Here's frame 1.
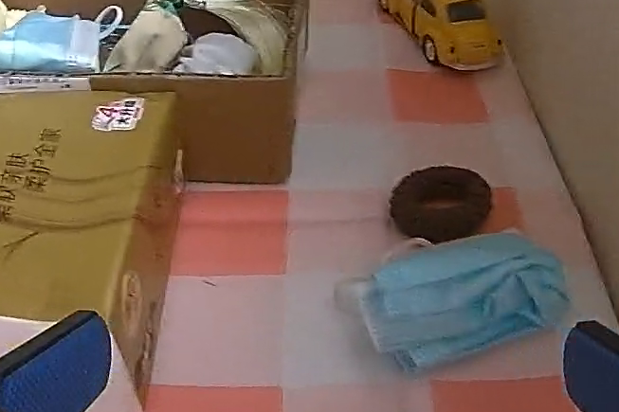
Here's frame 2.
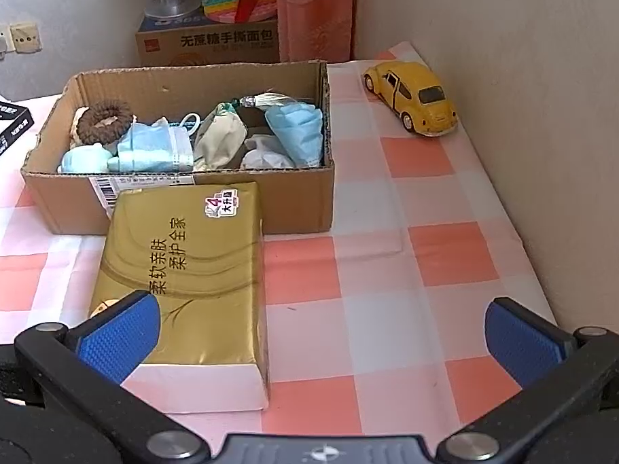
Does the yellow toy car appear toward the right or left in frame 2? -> Right
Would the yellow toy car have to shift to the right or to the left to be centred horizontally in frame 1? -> Left
